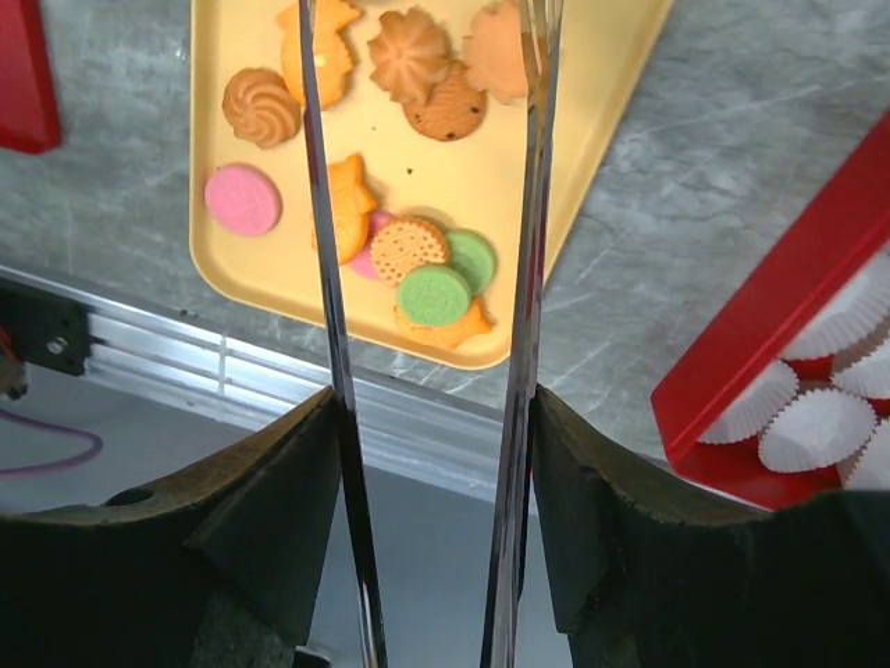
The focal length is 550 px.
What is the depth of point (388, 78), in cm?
27.6
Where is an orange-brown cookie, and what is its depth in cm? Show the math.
Location: (452, 114)
Edges: (422, 134), (472, 88)
Size in the image = √((472 - 422)² + (134 - 88)²) = 68 px
True size ≈ 3.6 cm
Distance from the camera = focal length × true size / size in the image = 550 × 3.6 / 68 = 29.1 cm
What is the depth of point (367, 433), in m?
0.440
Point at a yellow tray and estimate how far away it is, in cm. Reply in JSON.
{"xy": [462, 184], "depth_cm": 31.7}
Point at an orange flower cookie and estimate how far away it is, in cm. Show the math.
Location: (409, 49)
Edges: (371, 59), (446, 53)
Size in the image = √((446 - 371)² + (59 - 53)²) = 75 px
True size ≈ 3.8 cm
Distance from the camera = focal length × true size / size in the image = 550 × 3.8 / 75 = 27.9 cm
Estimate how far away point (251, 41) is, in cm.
28.4
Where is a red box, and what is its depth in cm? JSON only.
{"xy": [839, 233], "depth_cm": 27.2}
